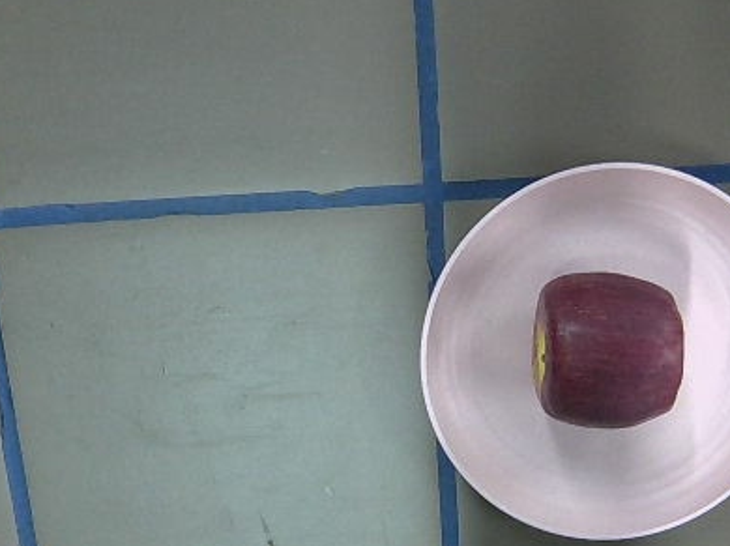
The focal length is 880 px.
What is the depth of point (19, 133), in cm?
44.9
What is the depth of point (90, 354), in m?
0.475
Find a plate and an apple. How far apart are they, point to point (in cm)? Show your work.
Plate: pixel (646, 223), depth ~ 45.5 cm
Apple: pixel (605, 328), depth ~ 39.6 cm
Offset across the image ~ 6.5 cm
Depth offset = 45.5 - 39.6 = 5.9 cm
Distance = sqrt(offset across the image**2 + depth offset**2) = sqrt(6.5**2 + 5.9**2) = 8.8 cm
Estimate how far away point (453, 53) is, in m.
0.443
